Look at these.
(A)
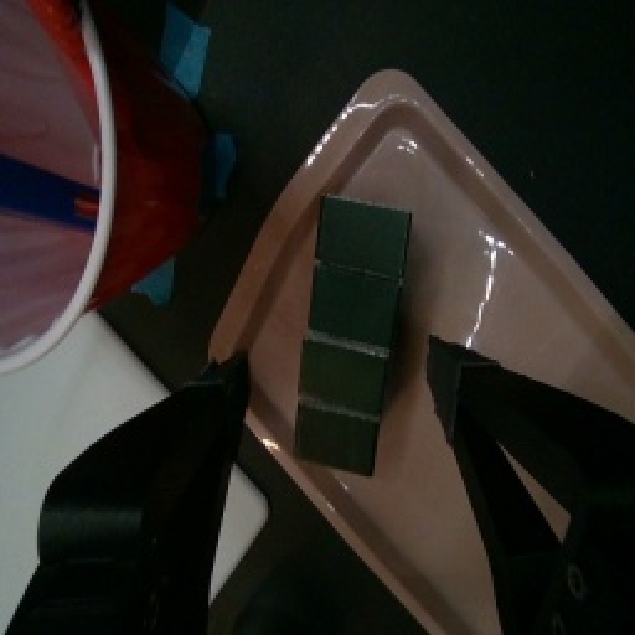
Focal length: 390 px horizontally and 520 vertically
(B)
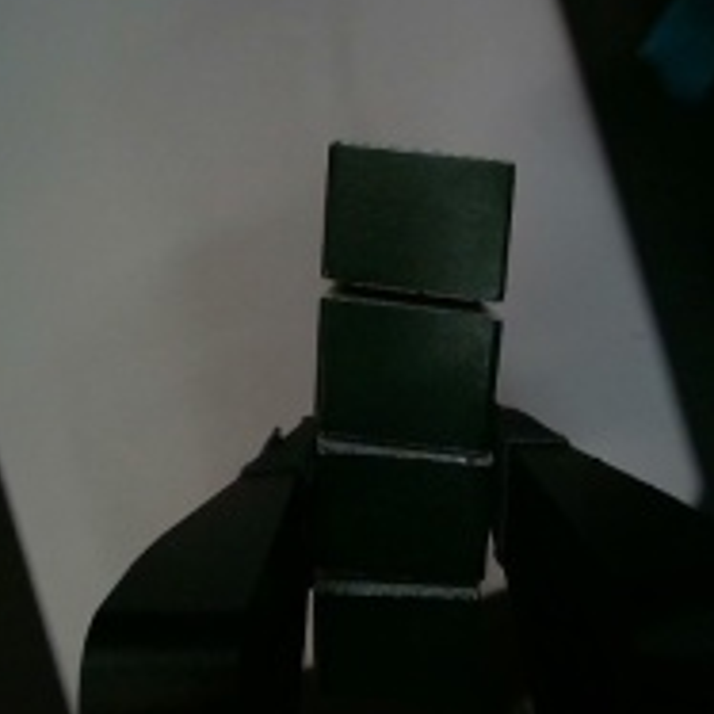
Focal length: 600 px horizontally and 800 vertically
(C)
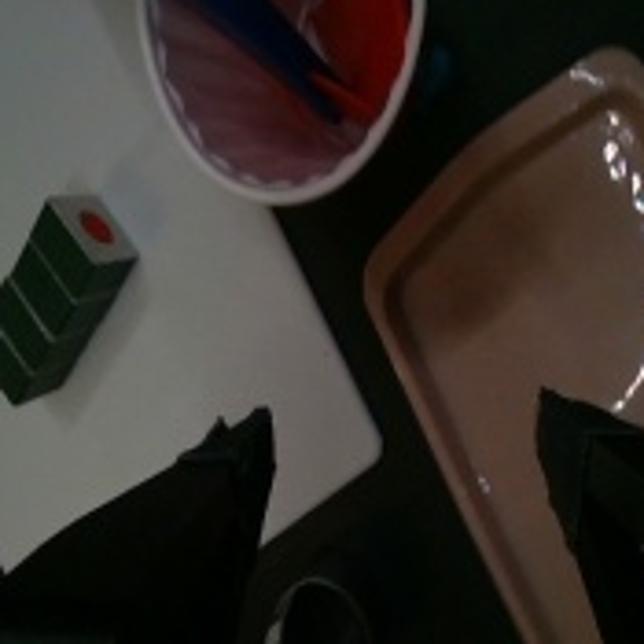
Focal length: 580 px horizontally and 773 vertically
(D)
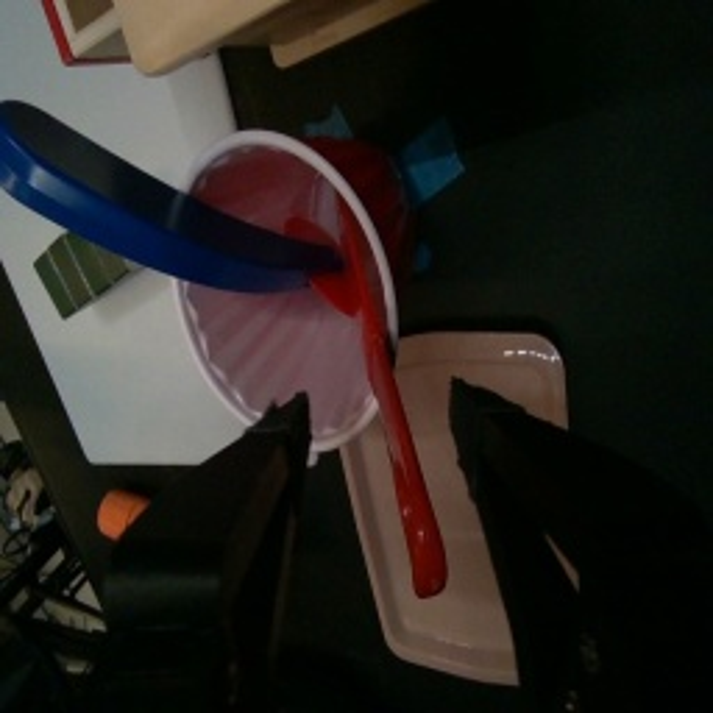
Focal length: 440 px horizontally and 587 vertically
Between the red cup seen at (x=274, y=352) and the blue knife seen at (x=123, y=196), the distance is 90 mm.
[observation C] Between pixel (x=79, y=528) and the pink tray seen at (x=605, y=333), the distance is 253 mm.
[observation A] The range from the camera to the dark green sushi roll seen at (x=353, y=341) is 150 mm.
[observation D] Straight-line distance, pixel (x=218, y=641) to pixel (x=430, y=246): 220 mm.
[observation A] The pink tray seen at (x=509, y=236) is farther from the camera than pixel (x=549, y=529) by 78 mm.
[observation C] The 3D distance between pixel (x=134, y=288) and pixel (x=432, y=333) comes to 176 mm.
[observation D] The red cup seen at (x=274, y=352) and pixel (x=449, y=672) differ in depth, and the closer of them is the red cup seen at (x=274, y=352).
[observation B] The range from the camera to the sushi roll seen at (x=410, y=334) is 116 mm.
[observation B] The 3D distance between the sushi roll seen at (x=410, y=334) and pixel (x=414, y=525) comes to 29 mm.
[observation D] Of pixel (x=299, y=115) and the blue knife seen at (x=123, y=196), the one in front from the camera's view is the blue knife seen at (x=123, y=196).
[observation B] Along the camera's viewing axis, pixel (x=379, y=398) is 118 mm out.
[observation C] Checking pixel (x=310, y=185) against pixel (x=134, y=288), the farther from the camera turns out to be pixel (x=134, y=288).
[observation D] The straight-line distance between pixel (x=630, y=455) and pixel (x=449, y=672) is 205 mm.
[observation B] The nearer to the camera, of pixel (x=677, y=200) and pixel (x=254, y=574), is pixel (x=254, y=574).
